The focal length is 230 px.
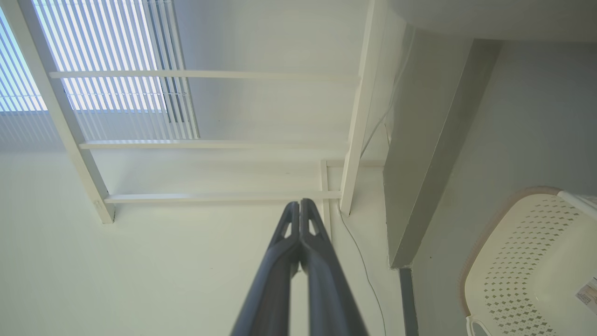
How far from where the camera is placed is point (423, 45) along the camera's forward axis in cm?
62.5

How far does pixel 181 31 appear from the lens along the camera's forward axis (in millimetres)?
695

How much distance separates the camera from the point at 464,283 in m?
0.393

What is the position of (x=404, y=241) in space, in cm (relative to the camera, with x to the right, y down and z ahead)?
(36.0, 24.7, 75.1)

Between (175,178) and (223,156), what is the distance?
0.195 meters

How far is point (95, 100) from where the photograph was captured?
0.685 metres

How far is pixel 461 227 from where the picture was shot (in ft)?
1.931

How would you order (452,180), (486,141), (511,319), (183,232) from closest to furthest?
(511,319)
(486,141)
(452,180)
(183,232)

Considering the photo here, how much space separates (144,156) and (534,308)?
1.168 meters

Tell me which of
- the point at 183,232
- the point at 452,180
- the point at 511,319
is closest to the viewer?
the point at 511,319

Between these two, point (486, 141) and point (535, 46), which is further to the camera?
point (486, 141)

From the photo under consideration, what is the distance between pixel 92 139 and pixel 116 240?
0.361m

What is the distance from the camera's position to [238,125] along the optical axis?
89.8 centimetres

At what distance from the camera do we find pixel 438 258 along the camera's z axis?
682 mm

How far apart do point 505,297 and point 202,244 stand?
2.709ft

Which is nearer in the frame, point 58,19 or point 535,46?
point 535,46

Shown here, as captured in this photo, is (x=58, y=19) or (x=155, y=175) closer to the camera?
(x=58, y=19)

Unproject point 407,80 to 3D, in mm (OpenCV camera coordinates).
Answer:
(354, -278, 717)

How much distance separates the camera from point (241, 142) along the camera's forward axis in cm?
71.5

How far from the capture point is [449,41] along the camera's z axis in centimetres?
52.7

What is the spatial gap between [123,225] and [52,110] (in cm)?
42.7

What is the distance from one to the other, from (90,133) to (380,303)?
3.729ft

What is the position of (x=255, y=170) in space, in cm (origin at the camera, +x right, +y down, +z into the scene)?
(-16.0, 1.4, 88.2)
